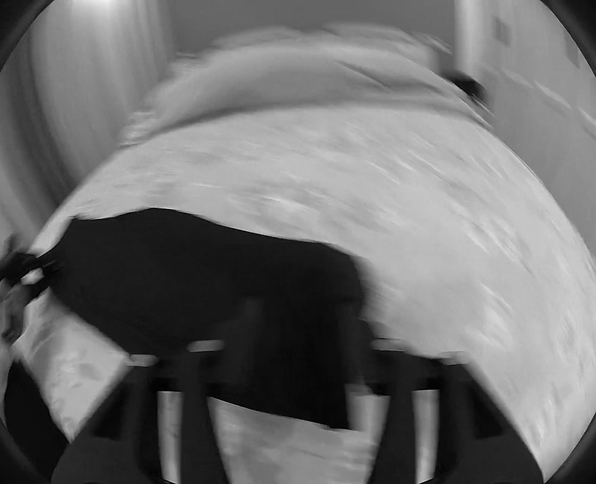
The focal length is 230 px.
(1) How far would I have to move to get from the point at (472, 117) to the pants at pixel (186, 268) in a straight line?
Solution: about 118.9 cm
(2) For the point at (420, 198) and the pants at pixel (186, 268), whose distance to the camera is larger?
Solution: the point at (420, 198)
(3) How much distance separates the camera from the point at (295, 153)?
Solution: about 47.3 cm
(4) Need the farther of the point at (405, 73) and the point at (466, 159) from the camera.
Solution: the point at (405, 73)
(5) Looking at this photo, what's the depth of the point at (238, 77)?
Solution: about 70.8 cm
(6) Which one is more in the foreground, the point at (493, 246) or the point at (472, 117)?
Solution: the point at (493, 246)
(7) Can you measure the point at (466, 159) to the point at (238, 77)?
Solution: about 83.1 cm
